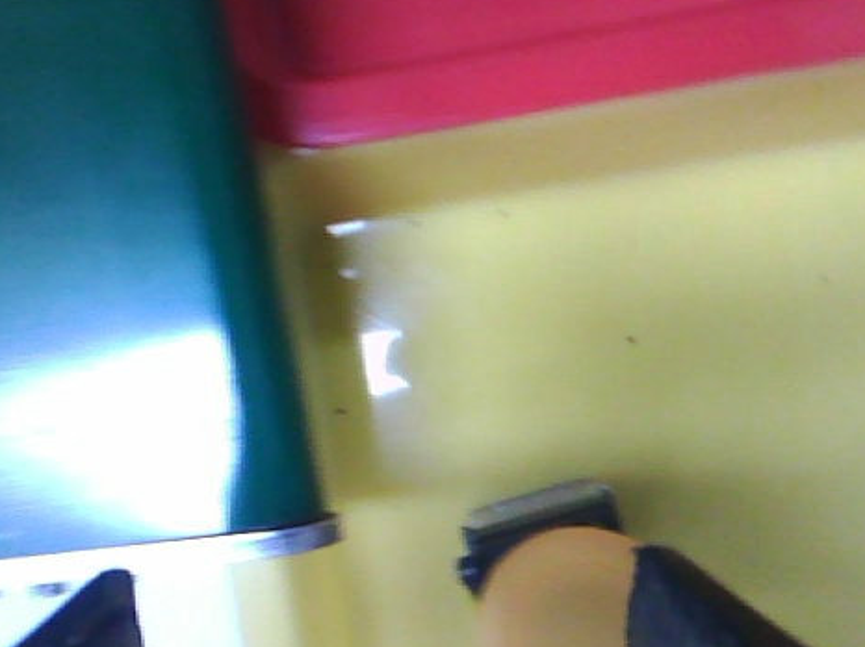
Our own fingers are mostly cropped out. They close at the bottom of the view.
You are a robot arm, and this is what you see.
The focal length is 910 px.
How close are the fingertips to the yellow-capped button near (568, 631), distance-wise? Answer in a sentence. The yellow-capped button near (568, 631) lies roughly 5.4 centimetres from the fingertips.
In your own frame, how far and which ways do you need to move to touch the yellow tray near (717, 329)? Answer in a sentence. I can touch the yellow tray near (717, 329) with my fingertips by moving 8.2 centimetres right, 0.2 centimetres up and 12.5 centimetres forward.
